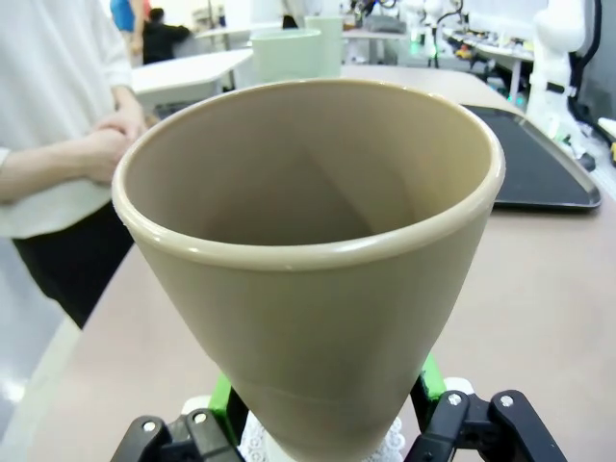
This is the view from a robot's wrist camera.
### Point column 441, row 14 and point column 488, row 274: which is further from the camera?
point column 441, row 14

### Estimate depth: point column 73, row 365. [centimeters] Digits only.
20.7

### depth of point column 499, row 115
[centimeters] Digits only.
56.0

### I want the one farther from the camera, point column 194, row 390 or point column 391, row 197.
point column 194, row 390

### Find the depth of point column 311, row 445. [centimeters] Digits only.
11.4

